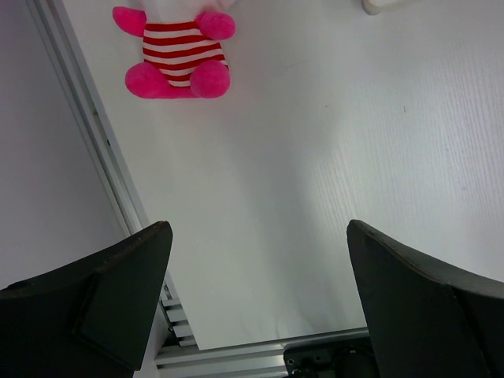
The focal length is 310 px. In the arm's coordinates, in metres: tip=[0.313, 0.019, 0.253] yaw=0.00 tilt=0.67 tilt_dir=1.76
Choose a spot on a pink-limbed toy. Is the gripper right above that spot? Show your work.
Pink-limbed toy: at (184, 64)
Where the gripper would land: (289, 164)
Offset right in the image ≈ -0.101 m
Offset up in the image ≈ 0.108 m
Image right, in the arm's axes = (cos(yaw), sin(yaw)) = (cos(0.00), sin(0.00)) = (1.000, 0.000)
Image up, in the arm's axes = (-sin(yaw), cos(yaw)) = (0.000, 1.000)
Move = offset right × image right + offset up × image up = -0.101 × (1.000, 0.000) + 0.108 × (0.000, 1.000) = (-0.101, 0.108) m
New position = tip + move = (0.313, 0.019) + (-0.101, 0.108) = (0.212, 0.127) m
Length of the move = √((-0.101)² + 0.108²) = 0.148 m
Lined up (within 0.02 m)? 0.148 ≥ 0.02, so no
